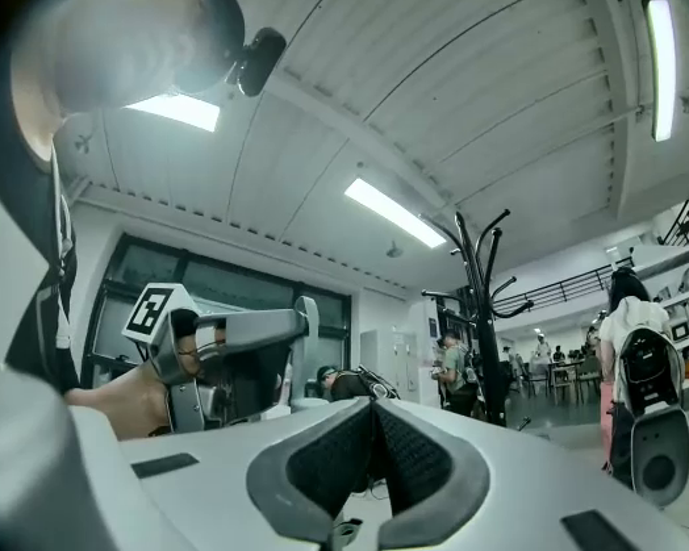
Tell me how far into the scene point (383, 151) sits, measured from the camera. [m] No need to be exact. 1.4 m
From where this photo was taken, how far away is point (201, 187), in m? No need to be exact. 1.9 m
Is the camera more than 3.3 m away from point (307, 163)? nope
